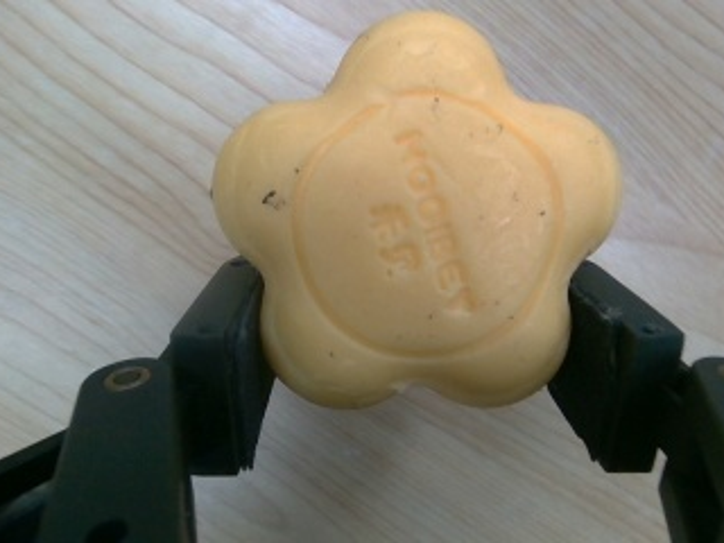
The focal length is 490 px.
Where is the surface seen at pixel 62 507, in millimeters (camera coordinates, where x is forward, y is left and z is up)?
(48, 29, -23)

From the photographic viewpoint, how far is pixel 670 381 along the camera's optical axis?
68 mm

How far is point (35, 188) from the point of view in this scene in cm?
13.0

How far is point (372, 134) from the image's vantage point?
6.0 centimetres

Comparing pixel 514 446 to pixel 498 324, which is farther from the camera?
pixel 514 446

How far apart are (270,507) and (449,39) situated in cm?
13.0

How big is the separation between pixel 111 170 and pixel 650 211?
0.475 ft

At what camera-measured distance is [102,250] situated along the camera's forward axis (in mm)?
131

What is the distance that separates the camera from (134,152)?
0.422 ft

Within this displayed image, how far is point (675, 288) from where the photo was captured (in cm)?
13.6

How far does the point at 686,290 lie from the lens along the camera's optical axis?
13.6 centimetres

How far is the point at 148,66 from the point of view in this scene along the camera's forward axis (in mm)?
126

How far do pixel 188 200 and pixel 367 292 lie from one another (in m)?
0.08

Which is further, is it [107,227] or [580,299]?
[107,227]

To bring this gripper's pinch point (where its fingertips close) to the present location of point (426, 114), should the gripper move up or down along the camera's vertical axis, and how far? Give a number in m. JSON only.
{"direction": "up", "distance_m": 0.025}

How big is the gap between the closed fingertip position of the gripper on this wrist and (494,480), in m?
0.07

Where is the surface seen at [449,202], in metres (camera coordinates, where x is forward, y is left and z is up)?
(0.059, -0.011, 0.008)

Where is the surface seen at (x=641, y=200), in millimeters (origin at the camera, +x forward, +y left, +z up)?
(132, -77, 20)

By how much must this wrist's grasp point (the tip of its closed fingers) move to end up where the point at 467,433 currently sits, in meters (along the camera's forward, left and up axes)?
(0.026, -0.017, -0.039)

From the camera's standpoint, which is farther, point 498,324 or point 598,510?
point 598,510

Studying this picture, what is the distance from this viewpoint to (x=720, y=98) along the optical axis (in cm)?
12.8

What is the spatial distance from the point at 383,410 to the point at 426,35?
10.2 centimetres

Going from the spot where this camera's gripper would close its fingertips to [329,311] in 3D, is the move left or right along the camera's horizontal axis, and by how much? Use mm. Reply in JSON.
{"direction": "left", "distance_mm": 17}
